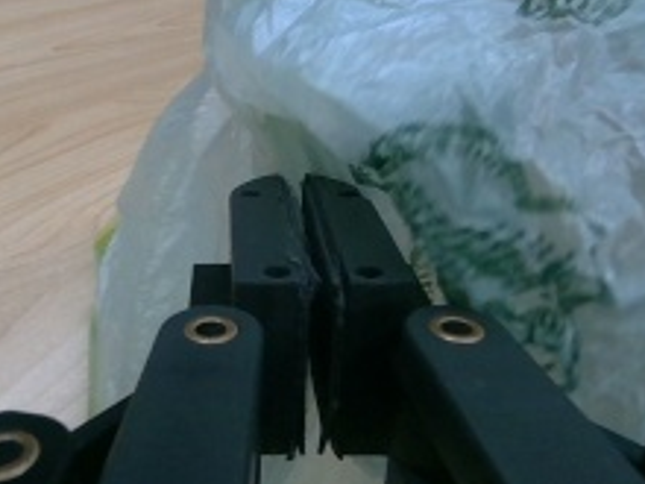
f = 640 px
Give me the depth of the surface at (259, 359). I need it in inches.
2.7 inches
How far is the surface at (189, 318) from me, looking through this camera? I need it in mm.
76 millimetres
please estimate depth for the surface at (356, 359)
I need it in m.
0.084 metres
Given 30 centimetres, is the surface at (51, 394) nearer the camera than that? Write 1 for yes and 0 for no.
1
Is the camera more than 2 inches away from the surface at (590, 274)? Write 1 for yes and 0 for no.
1
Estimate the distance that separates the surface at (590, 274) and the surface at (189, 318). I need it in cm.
6.1 centimetres
